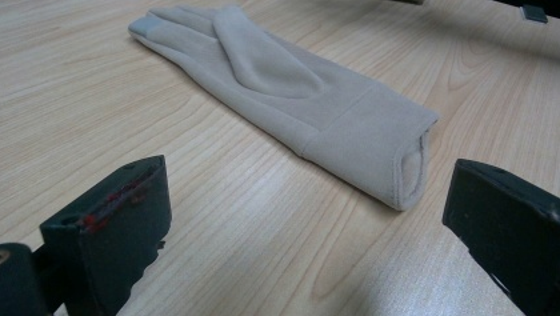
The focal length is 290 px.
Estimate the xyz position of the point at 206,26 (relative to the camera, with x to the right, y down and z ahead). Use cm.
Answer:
(-5.9, -10.5, 23.1)

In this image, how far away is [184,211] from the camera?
13.4 cm

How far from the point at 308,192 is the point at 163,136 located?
0.289 feet

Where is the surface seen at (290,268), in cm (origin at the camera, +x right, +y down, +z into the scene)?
(0.4, 4.6, 11.9)

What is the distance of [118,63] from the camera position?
0.210 meters

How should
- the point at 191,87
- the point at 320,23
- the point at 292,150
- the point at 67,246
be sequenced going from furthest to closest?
the point at 320,23 > the point at 191,87 > the point at 292,150 > the point at 67,246

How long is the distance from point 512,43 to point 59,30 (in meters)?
0.411

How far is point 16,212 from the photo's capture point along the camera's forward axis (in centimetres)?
12.7

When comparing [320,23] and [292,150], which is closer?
[292,150]

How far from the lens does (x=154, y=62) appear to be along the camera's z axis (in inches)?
8.47

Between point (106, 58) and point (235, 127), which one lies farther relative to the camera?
point (106, 58)

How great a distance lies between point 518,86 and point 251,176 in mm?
228

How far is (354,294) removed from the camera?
0.114m

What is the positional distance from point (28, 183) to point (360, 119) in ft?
0.588

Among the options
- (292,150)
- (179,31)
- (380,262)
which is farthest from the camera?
(179,31)

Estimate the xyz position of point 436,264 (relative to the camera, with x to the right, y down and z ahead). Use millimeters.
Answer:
(68, 46, 125)

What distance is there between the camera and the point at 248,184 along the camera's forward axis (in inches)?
5.76

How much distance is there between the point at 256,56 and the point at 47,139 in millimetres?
136

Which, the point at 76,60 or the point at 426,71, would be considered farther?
the point at 426,71

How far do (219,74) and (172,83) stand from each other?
3.2 cm

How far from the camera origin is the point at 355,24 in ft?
0.930

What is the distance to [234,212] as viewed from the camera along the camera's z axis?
13.5cm

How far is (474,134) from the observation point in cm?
18.5
